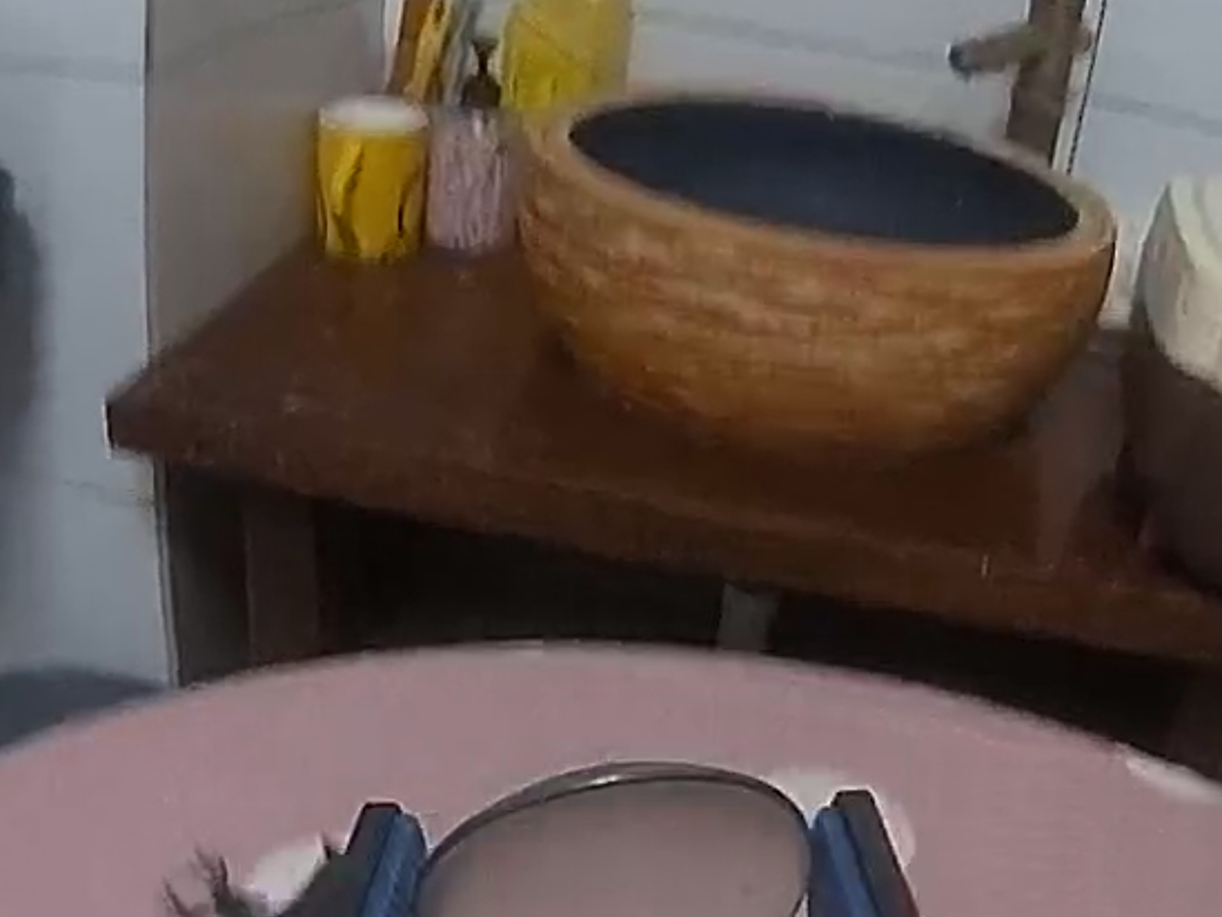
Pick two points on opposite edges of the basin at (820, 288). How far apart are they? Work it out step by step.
Real size ≈ 35.3 cm
Edges: (514, 239), (1096, 322)
Size in pixels = √((1096 - 514)² + (322 - 239)²) = 588 px
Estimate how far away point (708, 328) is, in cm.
73.6
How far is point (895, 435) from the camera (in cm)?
77.1
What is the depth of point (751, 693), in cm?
59.7
